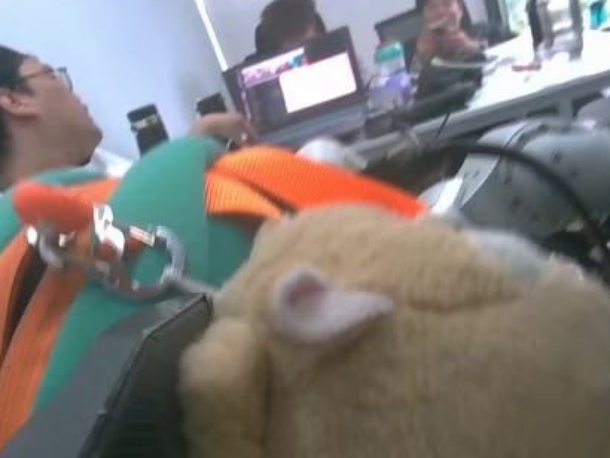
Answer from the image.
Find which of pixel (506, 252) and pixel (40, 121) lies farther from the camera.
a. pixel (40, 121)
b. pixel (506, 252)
a. pixel (40, 121)
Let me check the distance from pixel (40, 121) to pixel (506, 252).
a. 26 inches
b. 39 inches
b. 39 inches
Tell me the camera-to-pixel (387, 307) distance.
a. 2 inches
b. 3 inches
b. 3 inches
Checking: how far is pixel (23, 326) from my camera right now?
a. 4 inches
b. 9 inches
a. 4 inches
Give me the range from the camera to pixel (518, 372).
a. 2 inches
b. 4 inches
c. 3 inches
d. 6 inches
c. 3 inches
